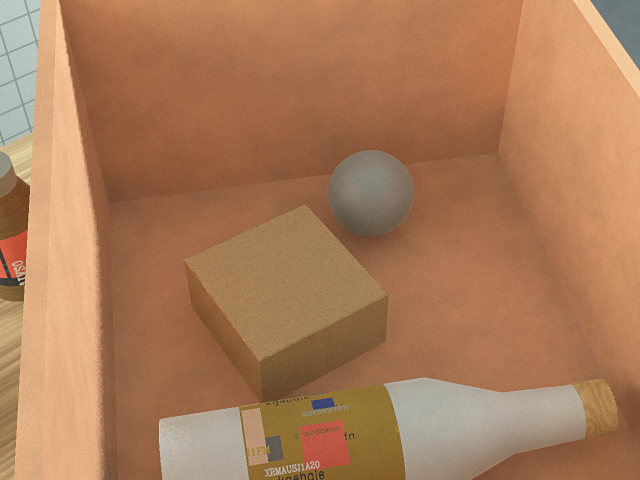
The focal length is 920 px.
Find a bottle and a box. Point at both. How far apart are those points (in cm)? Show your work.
Bottle: pixel (383, 432), depth ≈ 44.6 cm
Box: pixel (287, 303), depth ≈ 51.9 cm
Gap in the image plane ≈ 7.6 cm
Depth gap = 51.9 − 44.6 = 7.3 cm
Straight-line distance = √(gap in the image plane² + depth gap²) = √(7.6² + 7.3²) = 10.5 cm
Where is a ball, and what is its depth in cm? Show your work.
Pixel: (370, 193)
Edge pixels: (371, 150), (371, 236)
Apparent size = 236 − 150 = 86 px
Real size ≈ 5.5 cm
Depth = focal length × real size ÷ apparent size = 920 × 5.5 ÷ 86 = 58.8 cm
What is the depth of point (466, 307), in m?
0.57
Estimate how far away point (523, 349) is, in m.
0.55
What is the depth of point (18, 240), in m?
0.55
